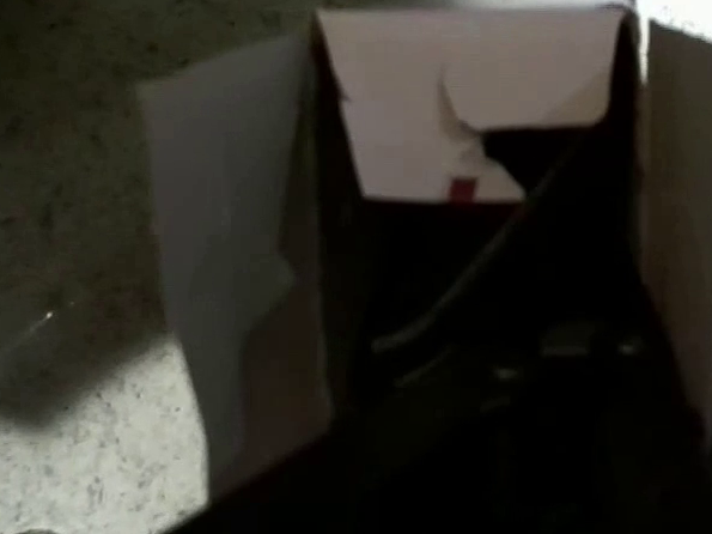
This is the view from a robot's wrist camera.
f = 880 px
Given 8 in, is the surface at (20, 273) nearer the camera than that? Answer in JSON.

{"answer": false}

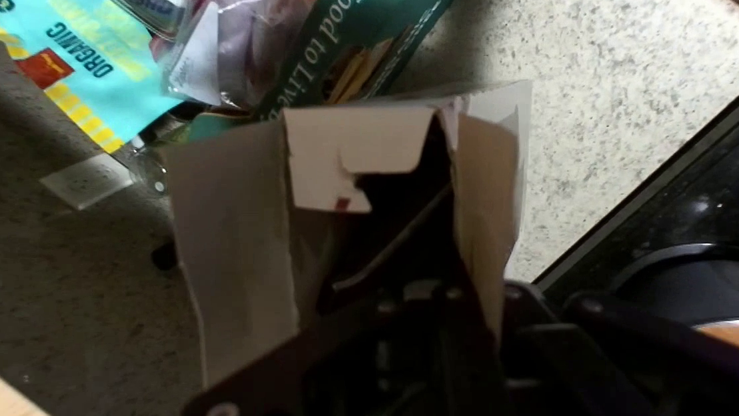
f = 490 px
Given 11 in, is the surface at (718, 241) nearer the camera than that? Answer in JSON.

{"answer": false}

